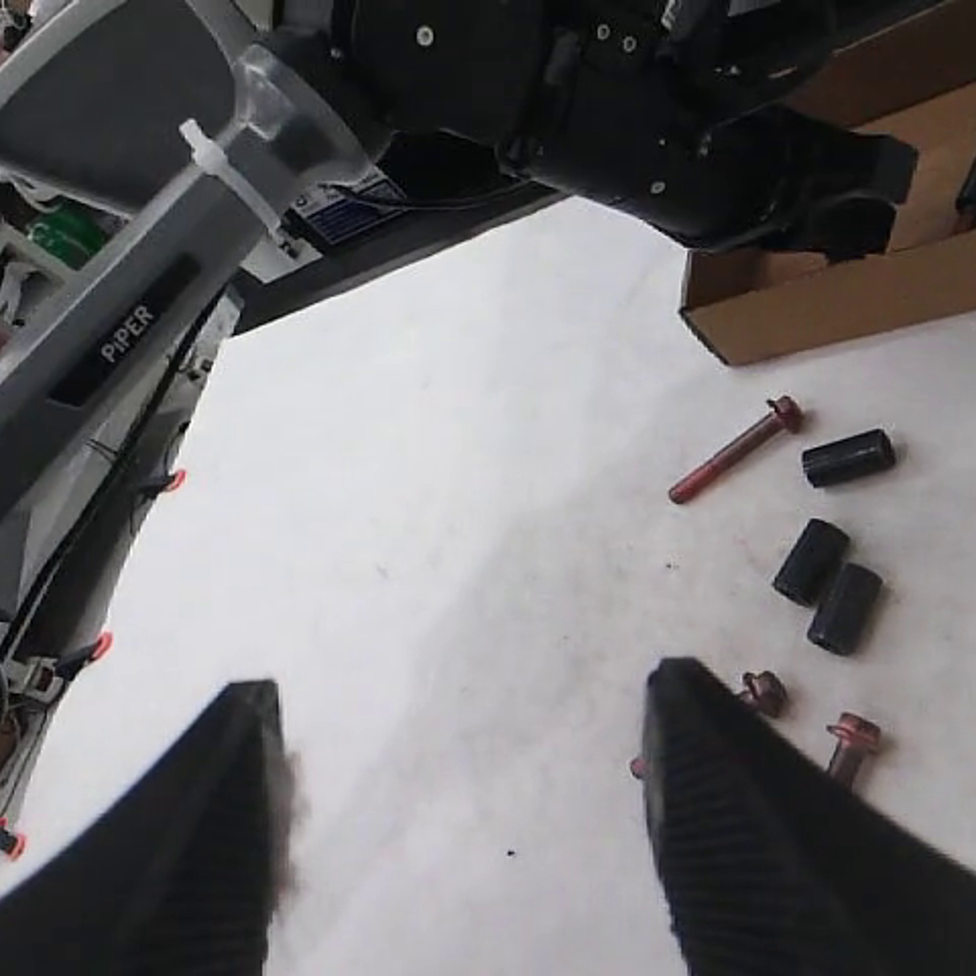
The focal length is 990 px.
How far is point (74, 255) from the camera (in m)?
3.555
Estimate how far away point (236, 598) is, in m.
0.717
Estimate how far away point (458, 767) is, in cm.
50.2
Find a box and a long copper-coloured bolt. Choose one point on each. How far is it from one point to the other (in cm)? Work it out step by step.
Box: pixel (956, 72), depth: about 50.0 cm
Long copper-coloured bolt: pixel (785, 415), depth: about 45.8 cm
Offset across the image: about 19.8 cm
Depth offset = 50.0 - 45.8 = 4.2 cm
Distance = sqrt(offset across the image^2 + depth offset^2) = sqrt(19.8^2 + 4.2^2) = 20.2 cm
